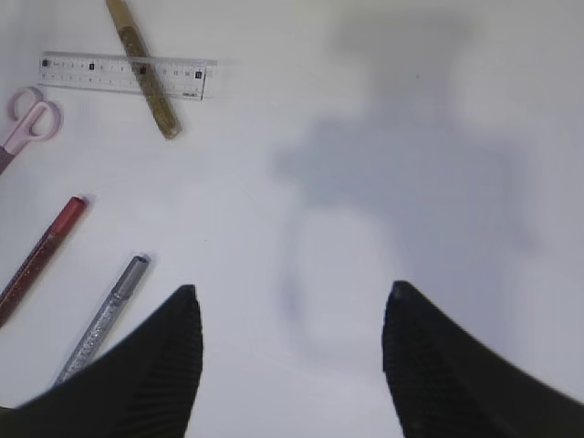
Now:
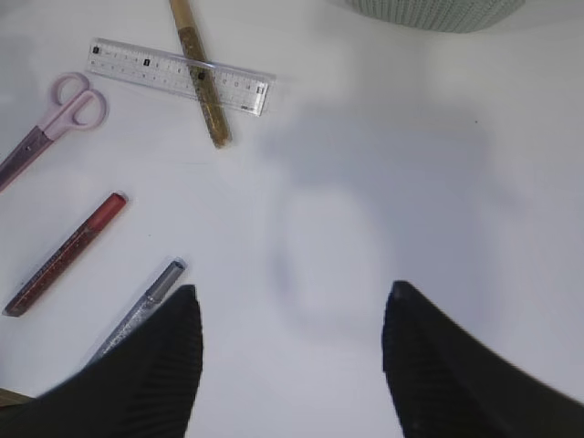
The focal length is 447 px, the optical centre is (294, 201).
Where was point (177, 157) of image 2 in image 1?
[130, 154]
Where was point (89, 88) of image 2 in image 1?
[43, 99]
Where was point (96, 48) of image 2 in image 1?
[45, 61]
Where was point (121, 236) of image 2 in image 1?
[86, 239]
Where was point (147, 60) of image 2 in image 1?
[92, 64]
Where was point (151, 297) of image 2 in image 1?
[117, 295]
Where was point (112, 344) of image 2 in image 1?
[85, 346]
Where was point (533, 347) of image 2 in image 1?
[505, 295]
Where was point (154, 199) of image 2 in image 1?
[113, 198]
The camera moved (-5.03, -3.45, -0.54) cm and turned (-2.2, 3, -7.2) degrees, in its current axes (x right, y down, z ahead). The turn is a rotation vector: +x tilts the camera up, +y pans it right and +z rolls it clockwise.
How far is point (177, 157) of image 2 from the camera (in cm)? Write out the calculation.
Match in image 1: (130, 154)
Lens distortion: small
Corrected for the turn = (130, 154) rotated by (2.2, -3, 7.2) degrees = (110, 113)
Disparity in x = 110 - 177 = -67 px
Pixels from centre = 110 - 294 = -184 px
Depth = (focal length * move right - pixels from centre * move ahead) / disparity = (447 * (-5.03) - (-184) * (-0.54)) / (-67) = (-2248.41 - 99.36) / (-67) = -2347.77 / (-67) = 35.0 cm
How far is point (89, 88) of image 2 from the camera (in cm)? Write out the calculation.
Match in image 1: (43, 99)
Lens distortion: small
Corrected for the turn = (43, 99) rotated by (2.2, -3, 7.2) degrees = (25, 44)
Disparity in x = 25 - 89 = -64 px
Pixels from centre = 25 - 294 = -269 px
Depth = (focal length * move right - pixels from centre * move ahead) / disparity = (447 * (-5.03) - (-269) * (-0.54)) / (-64) = (-2248.41 - 145.26) / (-64) = -2393.67 / (-64) = 37.4 cm
